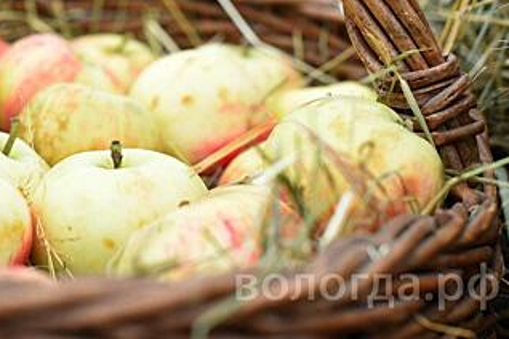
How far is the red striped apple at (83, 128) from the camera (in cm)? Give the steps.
Endpoints: (20, 134), (154, 118)
Real span ≈ 5.1 cm
Apparent span = √((154 - 20)² + (134 - 118)²) = 135 px
Focal length ≈ 2610 px
Distance from the camera = focal length × real span / apparent span = 2610 × 5.1 / 135 = 98.6 cm
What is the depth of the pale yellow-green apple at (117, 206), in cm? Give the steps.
Endpoints: (36, 264), (173, 157)
Real span ≈ 6.0 cm
Apparent span = √((173 - 36)² + (264 - 157)²) = 174 px
Distance from the camera = focal length × real span / apparent span = 2610 × 6.0 / 174 = 90.0 cm
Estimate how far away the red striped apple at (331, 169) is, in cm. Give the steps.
Endpoints: (219, 178), (444, 178)
Real span ≈ 7.5 cm
Apparent span = 444 - 219 = 225 px
Distance from the camera = focal length × real span / apparent span = 2610 × 7.5 / 225 = 87.0 cm
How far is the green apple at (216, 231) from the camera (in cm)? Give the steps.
Endpoints: (113, 259), (299, 226)
Real span ≈ 6.1 cm
Apparent span = √((299 - 113)² + (259 - 226)²) = 189 px
Distance from the camera = focal length × real span / apparent span = 2610 × 6.1 / 189 = 84.2 cm
